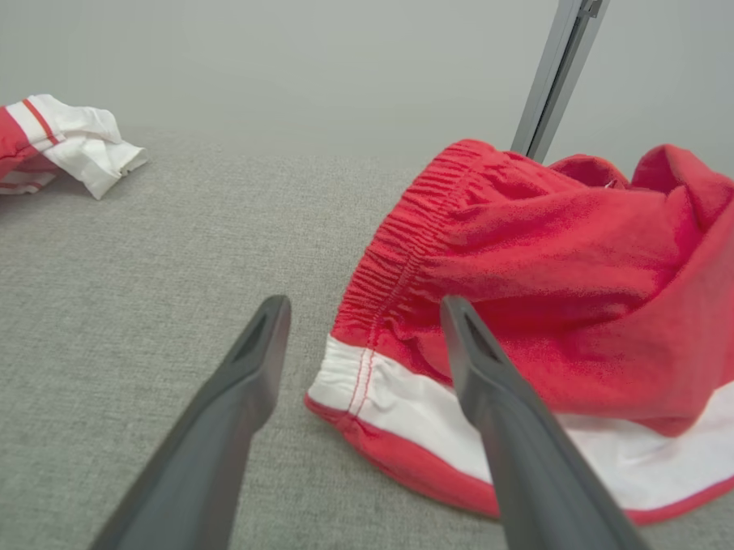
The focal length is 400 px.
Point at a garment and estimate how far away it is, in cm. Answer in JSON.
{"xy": [683, 367], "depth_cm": 12.8}
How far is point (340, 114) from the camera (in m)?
0.63
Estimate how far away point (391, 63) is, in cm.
57.9
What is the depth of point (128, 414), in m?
0.14
